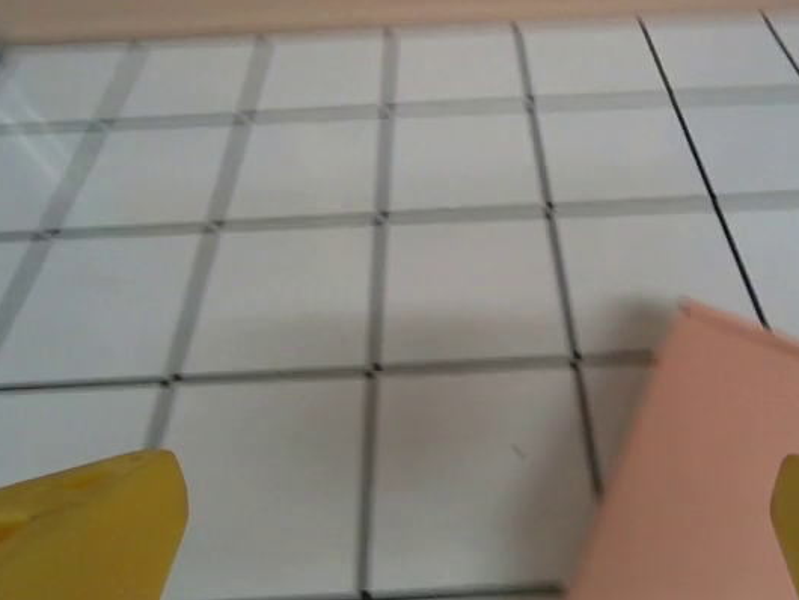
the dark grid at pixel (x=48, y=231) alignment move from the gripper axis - 0.26 m left and 0.07 m down.
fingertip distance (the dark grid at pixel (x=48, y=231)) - 0.37 m.
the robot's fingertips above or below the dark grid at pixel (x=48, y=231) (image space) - Below.
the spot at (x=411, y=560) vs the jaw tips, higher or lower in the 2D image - Lower.
